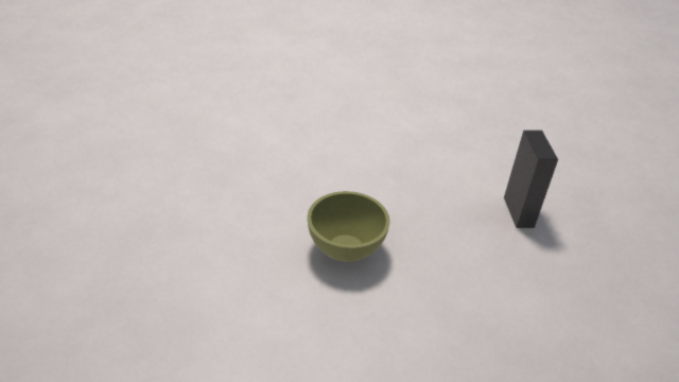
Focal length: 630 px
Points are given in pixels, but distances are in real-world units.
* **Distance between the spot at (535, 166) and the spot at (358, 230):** 0.206 m
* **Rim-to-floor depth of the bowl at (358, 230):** 0.043 m
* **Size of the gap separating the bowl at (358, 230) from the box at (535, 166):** 0.161 m
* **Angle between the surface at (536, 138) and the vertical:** 89 deg
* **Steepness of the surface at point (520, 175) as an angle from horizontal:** 90 deg
